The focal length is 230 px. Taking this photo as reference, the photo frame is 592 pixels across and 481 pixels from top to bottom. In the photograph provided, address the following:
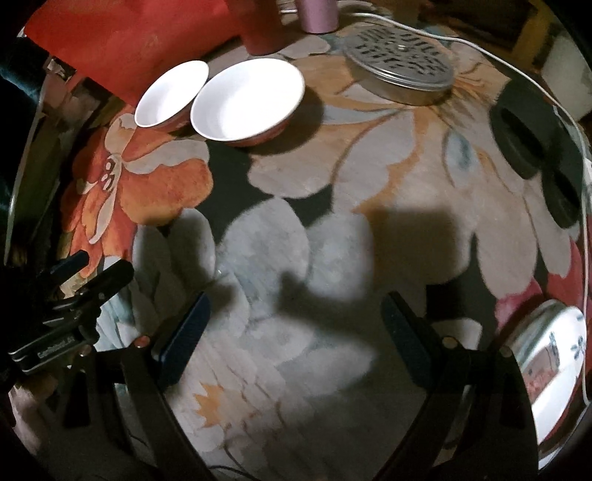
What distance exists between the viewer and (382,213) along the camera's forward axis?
0.181 meters

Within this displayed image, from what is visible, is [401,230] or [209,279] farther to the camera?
[209,279]

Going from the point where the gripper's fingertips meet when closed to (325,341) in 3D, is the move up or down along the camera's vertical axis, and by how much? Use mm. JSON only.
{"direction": "down", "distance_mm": 50}

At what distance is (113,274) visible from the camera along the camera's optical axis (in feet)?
0.394

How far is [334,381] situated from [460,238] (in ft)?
0.549

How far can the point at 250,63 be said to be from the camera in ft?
0.599

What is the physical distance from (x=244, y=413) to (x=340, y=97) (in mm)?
341

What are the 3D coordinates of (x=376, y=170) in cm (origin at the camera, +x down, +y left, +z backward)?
(-5.9, -7.6, -18.9)

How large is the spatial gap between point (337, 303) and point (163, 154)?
0.258m

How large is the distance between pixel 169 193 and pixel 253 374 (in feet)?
0.671

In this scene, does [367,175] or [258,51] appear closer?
[367,175]

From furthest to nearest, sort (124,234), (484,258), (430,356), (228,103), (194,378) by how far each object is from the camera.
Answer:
(124,234)
(228,103)
(194,378)
(484,258)
(430,356)

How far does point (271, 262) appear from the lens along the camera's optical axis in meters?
0.190

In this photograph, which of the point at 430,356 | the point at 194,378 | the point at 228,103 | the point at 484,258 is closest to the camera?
the point at 430,356

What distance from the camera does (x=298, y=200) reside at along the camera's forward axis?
19.6 cm

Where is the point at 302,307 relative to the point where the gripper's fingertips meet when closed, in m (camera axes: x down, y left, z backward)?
(0.021, -0.007, -0.050)

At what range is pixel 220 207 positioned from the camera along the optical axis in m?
0.208

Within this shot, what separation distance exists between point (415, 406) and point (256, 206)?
0.243m

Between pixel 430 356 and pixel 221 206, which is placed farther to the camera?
pixel 221 206

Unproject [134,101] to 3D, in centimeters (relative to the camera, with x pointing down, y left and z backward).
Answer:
(-22.7, 26.6, -26.3)

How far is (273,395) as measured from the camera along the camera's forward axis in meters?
0.168

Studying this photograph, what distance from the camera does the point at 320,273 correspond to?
7.15 inches

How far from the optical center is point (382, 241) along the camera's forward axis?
0.583 ft

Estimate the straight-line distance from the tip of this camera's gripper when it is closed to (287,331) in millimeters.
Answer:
65

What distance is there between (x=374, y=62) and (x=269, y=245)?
213mm

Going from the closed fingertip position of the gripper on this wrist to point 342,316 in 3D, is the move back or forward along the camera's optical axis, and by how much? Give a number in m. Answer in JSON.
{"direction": "forward", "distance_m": 0.043}

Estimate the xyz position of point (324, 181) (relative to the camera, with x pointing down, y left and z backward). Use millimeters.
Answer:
(-49, -28, -195)
